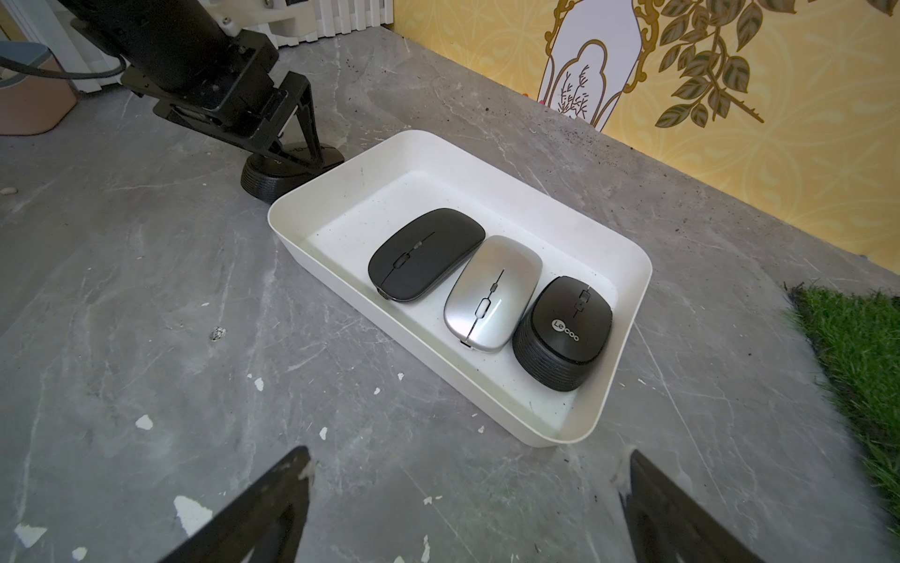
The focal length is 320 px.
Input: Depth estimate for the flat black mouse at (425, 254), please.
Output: The flat black mouse at (425, 254) sits 26.9 cm from the camera.
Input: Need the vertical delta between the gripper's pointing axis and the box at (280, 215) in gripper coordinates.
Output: According to the wrist camera, the box at (280, 215) sits relative to the claw's center line at 1.9 cm up.
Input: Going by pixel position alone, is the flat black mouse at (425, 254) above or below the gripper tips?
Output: In the picture, the flat black mouse at (425, 254) is above the gripper tips.
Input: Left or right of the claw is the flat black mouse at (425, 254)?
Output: With the gripper as reference, the flat black mouse at (425, 254) sits to the left.
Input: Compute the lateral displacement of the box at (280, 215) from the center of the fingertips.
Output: The left-right offset of the box at (280, 215) with respect to the end effector is 14.4 cm to the left.
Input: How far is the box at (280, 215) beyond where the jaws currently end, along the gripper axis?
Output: Measured along the approach axis, the fingertips are short of the box at (280, 215) by 19.0 cm.
